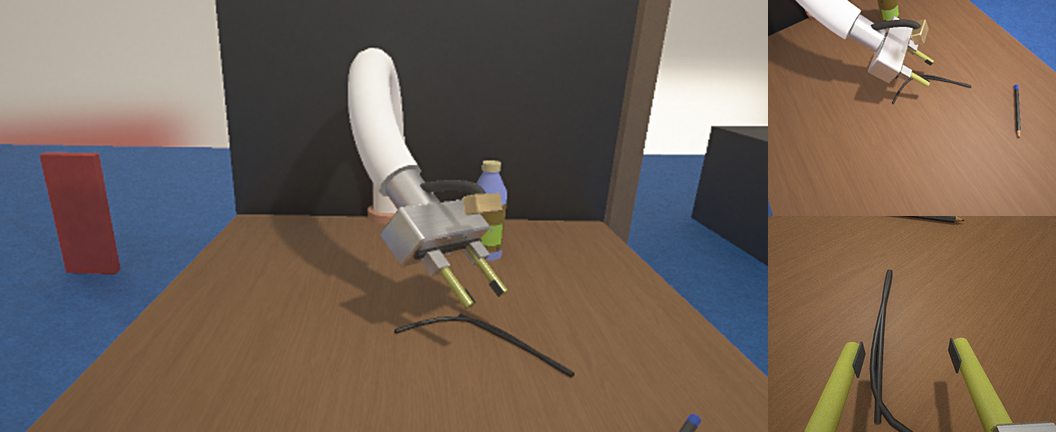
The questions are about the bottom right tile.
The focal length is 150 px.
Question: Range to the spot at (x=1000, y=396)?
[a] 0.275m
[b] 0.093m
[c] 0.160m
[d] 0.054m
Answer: c

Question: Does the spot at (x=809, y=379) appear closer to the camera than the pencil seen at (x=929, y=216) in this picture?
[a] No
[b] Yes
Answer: b

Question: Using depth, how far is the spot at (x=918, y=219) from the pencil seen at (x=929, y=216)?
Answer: 0.018m

